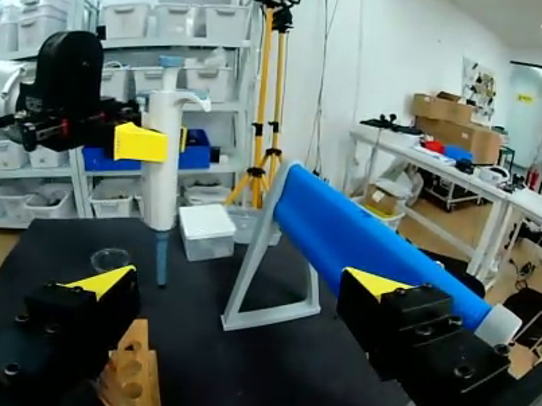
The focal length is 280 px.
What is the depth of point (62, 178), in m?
1.921
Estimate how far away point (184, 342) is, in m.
0.362
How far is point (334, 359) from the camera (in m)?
0.331
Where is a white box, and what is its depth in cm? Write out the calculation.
Pixel: (207, 230)
Opposite edges: (181, 234), (236, 228)
Size in pixels = √((236 − 181)² + (234 − 228)²) = 55 px
Actual size ≈ 11.2 cm
Distance from the camera = focal length × actual size / size in pixels = 280 × 11.2 / 55 = 57.0 cm
